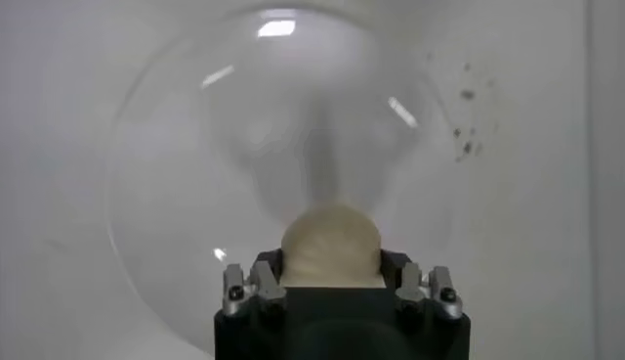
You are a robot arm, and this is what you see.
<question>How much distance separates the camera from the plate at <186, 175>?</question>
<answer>29.1 centimeters</answer>
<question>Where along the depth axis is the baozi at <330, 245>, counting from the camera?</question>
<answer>22.0 centimeters</answer>
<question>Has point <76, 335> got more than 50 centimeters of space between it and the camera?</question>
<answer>No</answer>
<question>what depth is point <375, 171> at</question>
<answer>32.3 centimeters</answer>
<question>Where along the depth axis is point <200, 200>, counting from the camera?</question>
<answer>29.6 centimeters</answer>
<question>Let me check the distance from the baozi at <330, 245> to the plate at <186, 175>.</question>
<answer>15.5 centimeters</answer>
